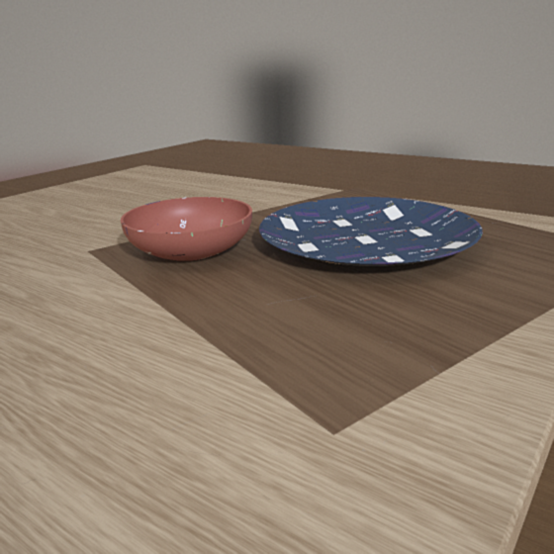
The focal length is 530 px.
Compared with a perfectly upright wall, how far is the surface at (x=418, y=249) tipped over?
Approximately 90°
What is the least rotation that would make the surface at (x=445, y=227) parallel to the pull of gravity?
Approximately 67°
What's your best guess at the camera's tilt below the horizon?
Approximately 23°
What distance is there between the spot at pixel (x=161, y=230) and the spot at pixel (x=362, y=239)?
Approximately 19.8 cm
